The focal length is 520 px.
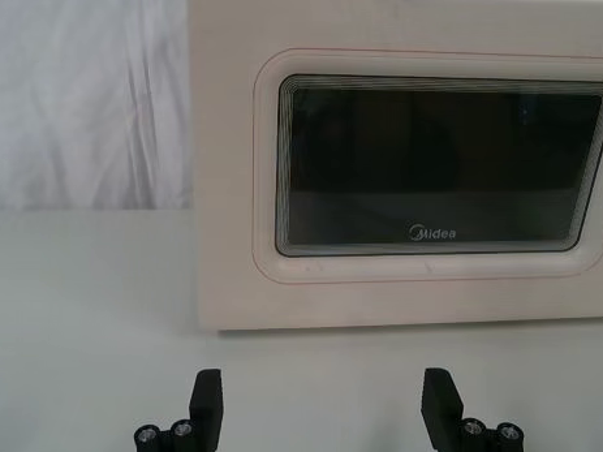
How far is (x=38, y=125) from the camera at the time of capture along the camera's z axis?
641 mm

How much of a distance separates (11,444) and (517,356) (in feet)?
1.142

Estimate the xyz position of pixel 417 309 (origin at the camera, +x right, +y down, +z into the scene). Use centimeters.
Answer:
(8.8, 6.3, 39.6)

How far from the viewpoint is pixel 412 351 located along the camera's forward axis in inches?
15.52

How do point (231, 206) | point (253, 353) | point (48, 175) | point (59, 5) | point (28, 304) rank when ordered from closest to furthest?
point (231, 206) → point (253, 353) → point (28, 304) → point (59, 5) → point (48, 175)

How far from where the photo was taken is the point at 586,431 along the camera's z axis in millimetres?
329

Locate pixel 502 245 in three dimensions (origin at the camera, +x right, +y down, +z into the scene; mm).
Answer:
(150, 14, 388)

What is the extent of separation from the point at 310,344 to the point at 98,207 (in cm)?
42.1

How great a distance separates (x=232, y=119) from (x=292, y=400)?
0.188 m

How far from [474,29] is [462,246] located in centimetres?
15.4

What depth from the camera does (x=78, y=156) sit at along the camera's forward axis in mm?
662

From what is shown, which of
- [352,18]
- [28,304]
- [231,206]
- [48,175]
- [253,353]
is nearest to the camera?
[352,18]

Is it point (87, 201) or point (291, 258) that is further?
point (87, 201)

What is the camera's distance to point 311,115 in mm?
325

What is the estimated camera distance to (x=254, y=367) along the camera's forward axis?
373 mm

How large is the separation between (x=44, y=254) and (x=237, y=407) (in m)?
0.294

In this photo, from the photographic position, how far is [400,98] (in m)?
0.328

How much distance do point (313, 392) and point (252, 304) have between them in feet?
0.246

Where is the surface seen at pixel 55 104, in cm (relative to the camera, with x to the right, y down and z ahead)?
(-30.8, -15.2, 63.3)

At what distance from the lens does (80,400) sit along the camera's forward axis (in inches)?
13.49

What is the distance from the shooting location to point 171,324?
1.375ft

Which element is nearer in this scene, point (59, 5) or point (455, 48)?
point (455, 48)

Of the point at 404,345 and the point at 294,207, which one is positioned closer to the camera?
the point at 294,207
